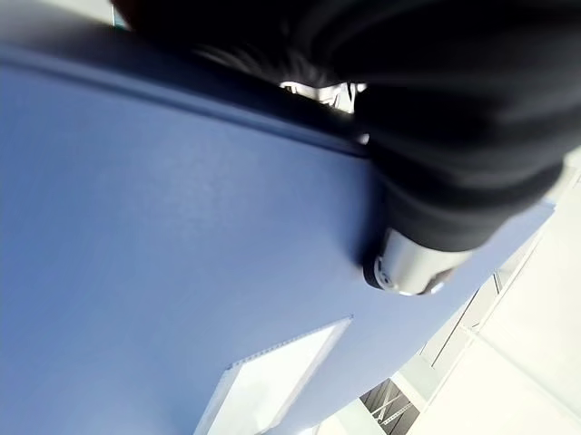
In this picture, how far from the camera is point (43,304)?
(a) 25 cm (b) 3 cm (c) 6 cm (d) 12 cm
Answer: (c) 6 cm
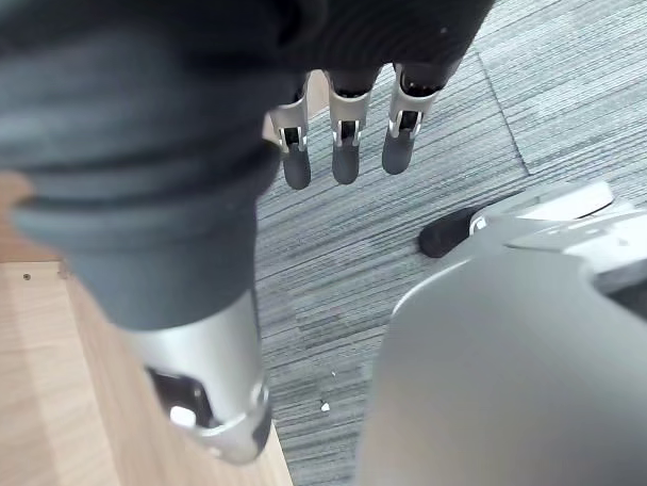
In this picture, how far from the camera is point (336,402)?
(a) 61 cm (b) 88 cm (c) 42 cm (d) 29 cm
Answer: (a) 61 cm
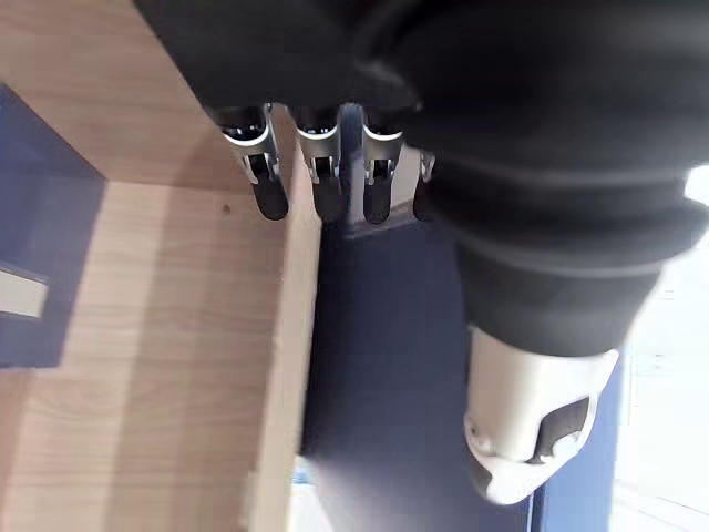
In this picture, how far from the camera is point (670,33)? No need to be exact.
Answer: 4 cm
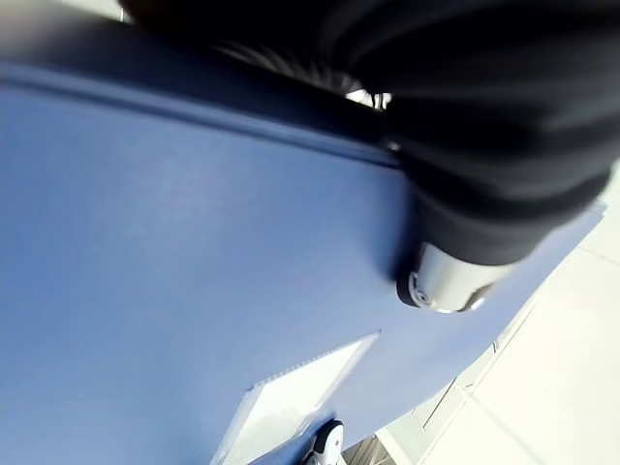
In this picture, how far from the camera is point (114,346)?
(a) 6 cm (b) 5 cm
Answer: (a) 6 cm
